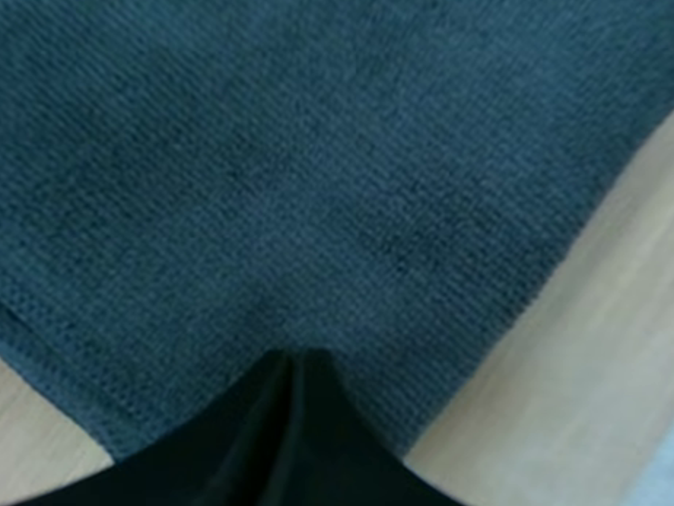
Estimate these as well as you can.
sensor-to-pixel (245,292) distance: 0.127 m.
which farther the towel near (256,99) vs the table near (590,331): The table.
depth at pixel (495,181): 0.124 m.
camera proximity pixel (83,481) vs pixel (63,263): Pixel (83,481).
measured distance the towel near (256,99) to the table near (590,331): 0.108 m.
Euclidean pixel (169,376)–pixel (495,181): 0.083 m.
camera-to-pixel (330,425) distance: 0.083 m.
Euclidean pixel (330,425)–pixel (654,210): 0.121 m.
